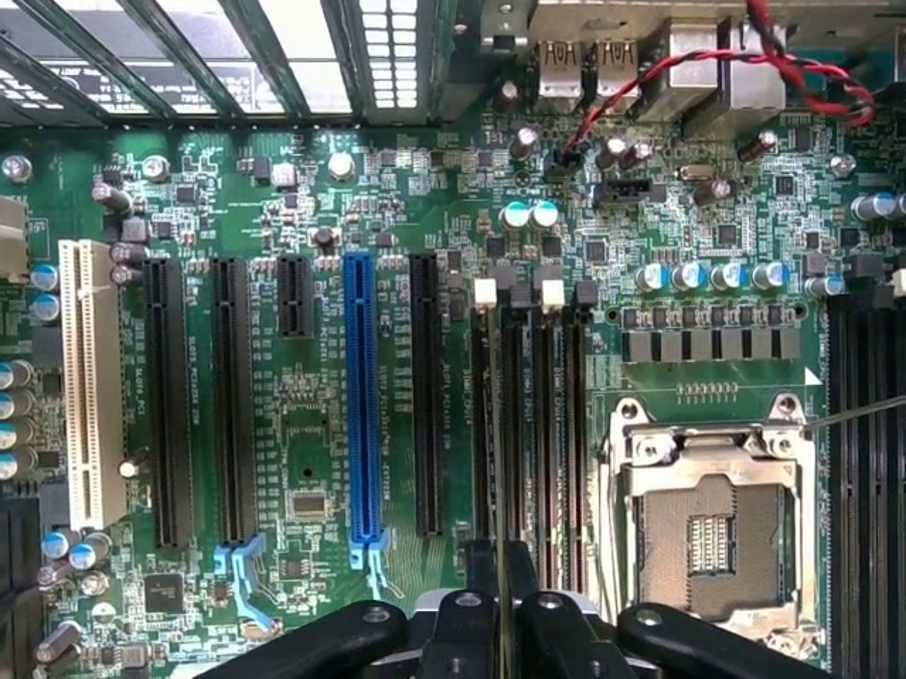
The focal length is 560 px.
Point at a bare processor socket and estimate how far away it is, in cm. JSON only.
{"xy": [709, 532], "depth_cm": 18.8}
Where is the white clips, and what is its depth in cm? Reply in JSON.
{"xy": [486, 294], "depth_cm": 16.5}
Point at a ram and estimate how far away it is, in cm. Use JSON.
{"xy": [499, 559], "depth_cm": 12.6}
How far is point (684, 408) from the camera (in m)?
0.188
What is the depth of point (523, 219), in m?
0.176
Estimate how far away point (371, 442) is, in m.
0.175
